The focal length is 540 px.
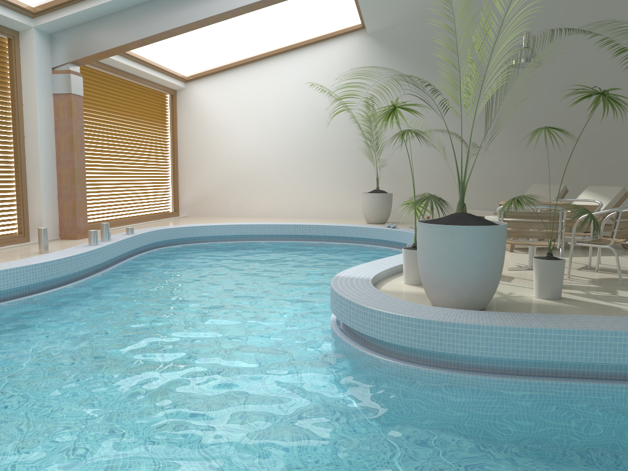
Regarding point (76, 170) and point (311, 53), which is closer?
point (76, 170)

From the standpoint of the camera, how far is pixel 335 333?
170 inches

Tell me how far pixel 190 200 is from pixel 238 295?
796cm

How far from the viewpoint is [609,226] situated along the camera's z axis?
7.46 m

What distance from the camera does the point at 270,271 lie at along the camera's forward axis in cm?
709

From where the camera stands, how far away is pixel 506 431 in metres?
2.67

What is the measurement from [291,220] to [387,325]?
8666 mm

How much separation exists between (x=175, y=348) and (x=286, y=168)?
9.11 metres

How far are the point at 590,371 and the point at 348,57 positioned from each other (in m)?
10.1

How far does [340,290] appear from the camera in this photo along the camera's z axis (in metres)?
4.33

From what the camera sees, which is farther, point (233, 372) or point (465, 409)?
point (233, 372)

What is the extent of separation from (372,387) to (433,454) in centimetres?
81

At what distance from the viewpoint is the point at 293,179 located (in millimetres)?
12706

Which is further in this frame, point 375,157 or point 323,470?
point 375,157

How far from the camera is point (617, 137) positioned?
11.4m

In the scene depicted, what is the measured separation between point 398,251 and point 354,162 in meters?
3.90

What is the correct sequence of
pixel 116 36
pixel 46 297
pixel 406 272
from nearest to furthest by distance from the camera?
pixel 406 272
pixel 46 297
pixel 116 36

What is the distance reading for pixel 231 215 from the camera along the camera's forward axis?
13.1 metres

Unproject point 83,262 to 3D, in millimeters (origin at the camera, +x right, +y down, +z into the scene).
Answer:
(-2725, 316, 6436)

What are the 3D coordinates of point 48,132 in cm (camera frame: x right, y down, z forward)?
(-393, -153, 806)

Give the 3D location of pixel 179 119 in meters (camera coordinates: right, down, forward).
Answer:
(-3.22, -2.77, 13.02)

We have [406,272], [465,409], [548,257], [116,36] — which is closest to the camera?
[465,409]

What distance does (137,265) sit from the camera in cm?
757
